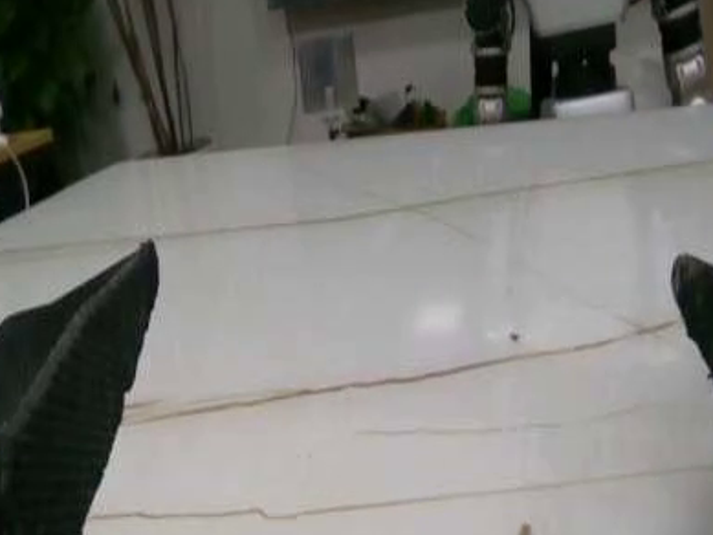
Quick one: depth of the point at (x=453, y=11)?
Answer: Roughly 2344 millimeters.
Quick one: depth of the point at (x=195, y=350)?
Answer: Roughly 464 millimeters.
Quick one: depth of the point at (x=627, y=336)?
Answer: Roughly 384 millimeters.
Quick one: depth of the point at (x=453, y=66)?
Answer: Roughly 2421 millimeters.
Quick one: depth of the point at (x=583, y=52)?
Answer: Roughly 897 millimeters.
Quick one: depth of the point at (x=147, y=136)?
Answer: Roughly 2957 millimeters.
